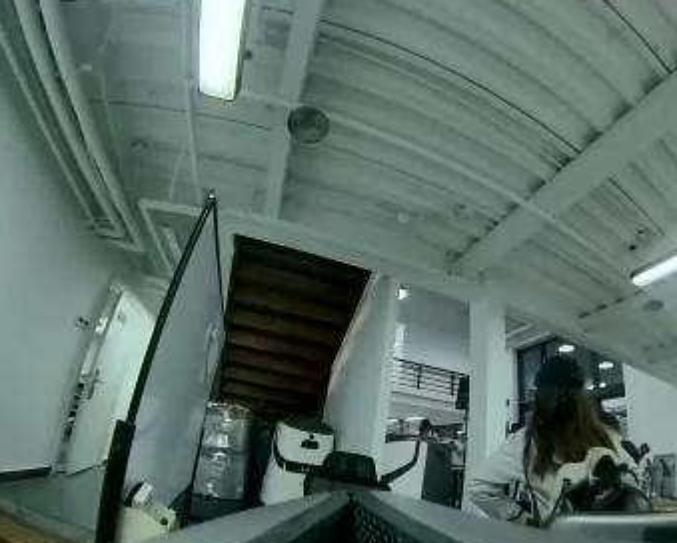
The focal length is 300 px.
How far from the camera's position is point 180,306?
0.66 meters

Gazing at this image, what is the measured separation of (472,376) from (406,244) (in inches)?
49.28

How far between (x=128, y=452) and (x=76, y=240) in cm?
268.1

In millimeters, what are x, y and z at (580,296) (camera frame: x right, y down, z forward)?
(2569, 161, 2728)

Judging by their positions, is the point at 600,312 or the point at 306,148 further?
the point at 600,312

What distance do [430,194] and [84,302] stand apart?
319.8 centimetres

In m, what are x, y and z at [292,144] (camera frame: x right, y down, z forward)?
(-0.291, -0.825, 1.934)

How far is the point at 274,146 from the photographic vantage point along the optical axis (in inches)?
68.67

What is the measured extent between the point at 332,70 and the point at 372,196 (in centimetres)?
92.3

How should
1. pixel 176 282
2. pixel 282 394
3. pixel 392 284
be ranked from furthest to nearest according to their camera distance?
pixel 282 394 → pixel 392 284 → pixel 176 282

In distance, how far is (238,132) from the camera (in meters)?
1.91

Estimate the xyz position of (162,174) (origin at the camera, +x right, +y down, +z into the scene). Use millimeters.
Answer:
(-1387, -820, 2244)

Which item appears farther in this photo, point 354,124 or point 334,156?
point 334,156

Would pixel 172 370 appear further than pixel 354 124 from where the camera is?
No

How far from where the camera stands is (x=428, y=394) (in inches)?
270.83

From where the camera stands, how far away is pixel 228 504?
6.415 ft

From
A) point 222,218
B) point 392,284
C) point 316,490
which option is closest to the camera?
point 316,490

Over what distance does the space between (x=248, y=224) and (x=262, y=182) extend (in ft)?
1.09

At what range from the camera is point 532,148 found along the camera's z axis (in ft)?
5.39

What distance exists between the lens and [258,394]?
324.6cm

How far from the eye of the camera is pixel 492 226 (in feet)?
7.42

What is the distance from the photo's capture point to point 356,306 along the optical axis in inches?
115.27

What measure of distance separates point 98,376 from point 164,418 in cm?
295.1
